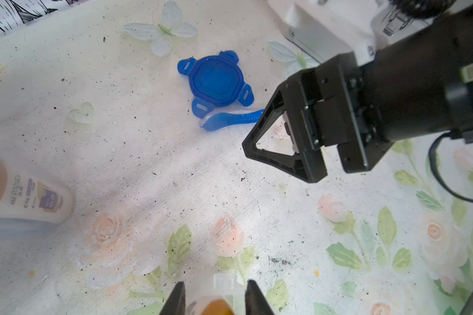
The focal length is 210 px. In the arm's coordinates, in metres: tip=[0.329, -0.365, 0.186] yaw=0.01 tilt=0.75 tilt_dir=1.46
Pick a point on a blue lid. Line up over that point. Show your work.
Blue lid: at (215, 75)
Going straight down, the gripper lands at: (202, 259)
Error right in the image ≈ 0.017 m
Error up in the image ≈ 0.261 m
Image right, in the arm's axes = (cos(yaw), sin(yaw)) = (cos(0.01), sin(0.01)) = (1.000, 0.010)
Image up, in the arm's axes = (-sin(yaw), cos(yaw)) = (-0.010, 1.000)
Move = error right · image right + error up · image up = 0.017 · (1.000, 0.010) + 0.261 · (-0.010, 1.000) = (0.014, 0.261) m
New position = tip + move = (0.329, -0.365) + (0.014, 0.261) = (0.343, -0.104) m
Length of the move = √(0.014² + 0.261²) = 0.261 m
Lined up before the move (within 0.02 m)? 0.261 ≥ 0.02, so no
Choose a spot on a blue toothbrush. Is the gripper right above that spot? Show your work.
Blue toothbrush: at (221, 119)
Going straight down, the gripper lands at: (202, 259)
Error right in the image ≈ 0.025 m
Error up in the image ≈ 0.181 m
Image right, in the arm's axes = (cos(yaw), sin(yaw)) = (cos(0.01), sin(0.01)) = (1.000, 0.010)
Image up, in the arm's axes = (-sin(yaw), cos(yaw)) = (-0.010, 1.000)
Move = error right · image right + error up · image up = 0.025 · (1.000, 0.010) + 0.181 · (-0.010, 1.000) = (0.023, 0.181) m
New position = tip + move = (0.329, -0.365) + (0.023, 0.181) = (0.352, -0.184) m
Length of the move = √(0.023² + 0.181²) = 0.182 m
Lined up (within 0.02 m)? 0.182 ≥ 0.02, so no
